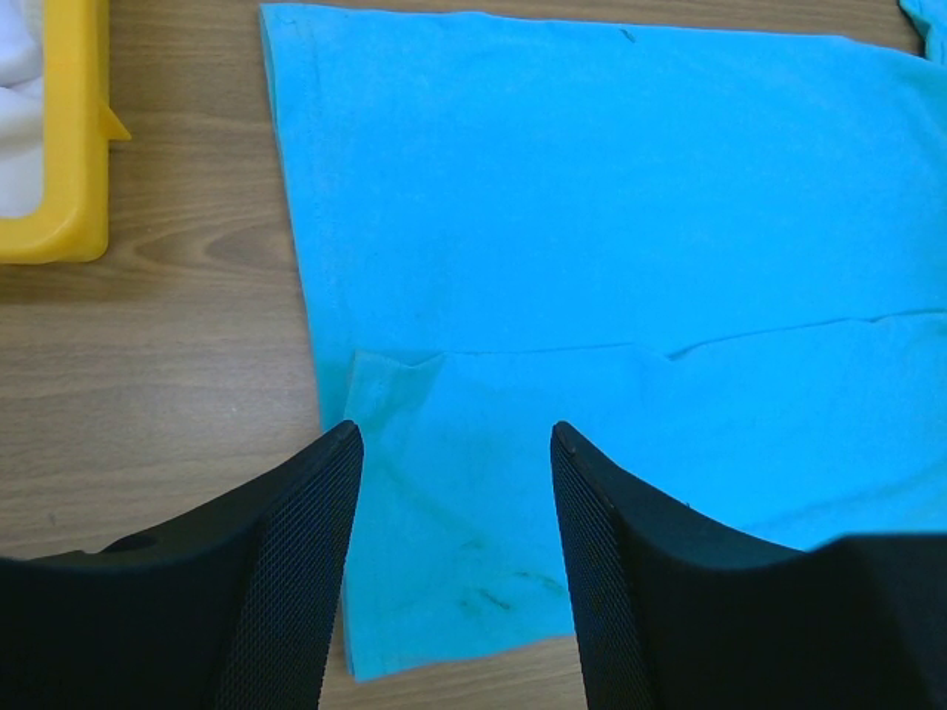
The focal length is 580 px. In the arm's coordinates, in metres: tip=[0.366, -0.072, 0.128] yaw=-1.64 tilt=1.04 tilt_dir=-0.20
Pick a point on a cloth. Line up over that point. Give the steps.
Cloth: pixel (804, 435)
Spot straight below the gripper: (407, 441)
Offset right in the picture ≈ 0.206 m
Offset up in the picture ≈ 0.003 m
Picture right, in the arm's axes = (cos(yaw), sin(yaw)) = (cos(-1.64), sin(-1.64)) = (-0.069, -0.998)
Picture up, in the arm's axes = (-sin(yaw), cos(yaw)) = (0.998, -0.069)
Move = offset right × picture right + offset up × picture up = 0.206 × (-0.069, -0.998) + 0.003 × (0.998, -0.069) = (-0.011, -0.206) m
New position = tip + move = (0.366, -0.072) + (-0.011, -0.206) = (0.355, -0.278) m
Length of the move = √((-0.011)² + (-0.206)²) = 0.206 m
Lined up to begin with (within 0.02 m)? 0.206 ≥ 0.02, so no
